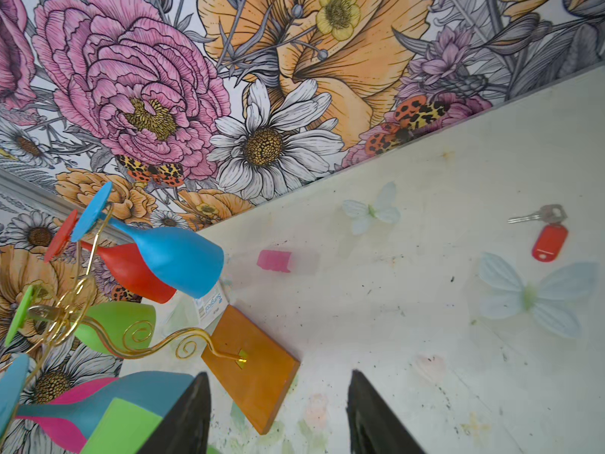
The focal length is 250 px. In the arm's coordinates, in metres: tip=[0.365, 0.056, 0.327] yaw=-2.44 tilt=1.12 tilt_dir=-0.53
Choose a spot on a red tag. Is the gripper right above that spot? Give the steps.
Red tag: pixel (547, 240)
Where the gripper would land: (425, 398)
Error right in the picture ≈ 0.178 m
Error up in the picture ≈ 0.156 m
Picture right, in the arm's axes = (cos(yaw), sin(yaw)) = (cos(-2.44), sin(-2.44)) = (-0.764, -0.645)
Picture up, in the arm's axes = (-sin(yaw), cos(yaw)) = (0.645, -0.764)
Move = error right · picture right + error up · picture up = 0.178 · (-0.764, -0.645) + 0.156 · (0.645, -0.764) = (-0.035, -0.234) m
Goal = tip + move = (0.365, 0.056) + (-0.035, -0.234) = (0.330, -0.178) m
Length of the move = √((-0.035)² + (-0.234)²) = 0.237 m
Lined up (within 0.02 m)? 0.237 ≥ 0.02, so no
